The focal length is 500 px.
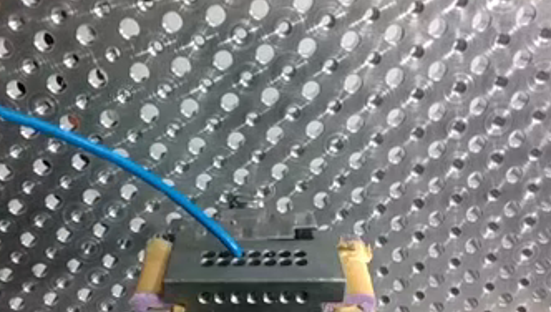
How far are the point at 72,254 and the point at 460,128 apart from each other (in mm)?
211

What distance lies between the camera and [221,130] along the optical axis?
24.3cm

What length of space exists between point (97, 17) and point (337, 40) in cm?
10.8

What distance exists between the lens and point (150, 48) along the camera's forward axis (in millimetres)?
228

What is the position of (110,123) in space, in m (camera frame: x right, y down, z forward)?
(-0.080, -0.016, 0.241)

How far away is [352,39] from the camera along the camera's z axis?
0.765ft

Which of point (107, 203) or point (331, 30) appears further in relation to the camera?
point (107, 203)

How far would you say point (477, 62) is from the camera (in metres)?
0.243

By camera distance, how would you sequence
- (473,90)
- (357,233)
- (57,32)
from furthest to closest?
(357,233) > (473,90) > (57,32)

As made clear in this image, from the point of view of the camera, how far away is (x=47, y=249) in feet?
0.854

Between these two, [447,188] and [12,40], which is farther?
[447,188]

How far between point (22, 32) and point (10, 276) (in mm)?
133

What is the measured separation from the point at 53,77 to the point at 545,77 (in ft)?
0.761

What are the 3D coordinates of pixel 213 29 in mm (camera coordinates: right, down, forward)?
(-28, -57, 227)

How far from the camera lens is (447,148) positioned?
0.255 metres

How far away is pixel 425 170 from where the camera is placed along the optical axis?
258 millimetres

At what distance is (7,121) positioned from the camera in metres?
0.236

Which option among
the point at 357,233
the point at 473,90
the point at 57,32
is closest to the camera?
the point at 57,32

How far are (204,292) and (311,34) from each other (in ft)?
0.499

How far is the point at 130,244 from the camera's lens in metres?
0.263

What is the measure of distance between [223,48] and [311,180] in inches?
3.07

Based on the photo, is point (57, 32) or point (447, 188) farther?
point (447, 188)

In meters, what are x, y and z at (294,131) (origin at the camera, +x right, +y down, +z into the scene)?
(0.009, -0.012, 0.246)
